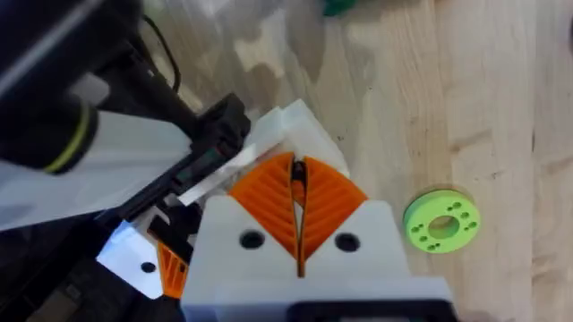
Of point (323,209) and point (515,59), point (323,209) is higher.
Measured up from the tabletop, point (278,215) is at 253 mm.
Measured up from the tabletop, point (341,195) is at 241 mm.
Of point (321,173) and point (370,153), point (370,153) is lower.
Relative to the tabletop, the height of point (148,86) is 177 mm.
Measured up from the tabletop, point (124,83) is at 184 mm.
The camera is 356 mm above the tabletop.
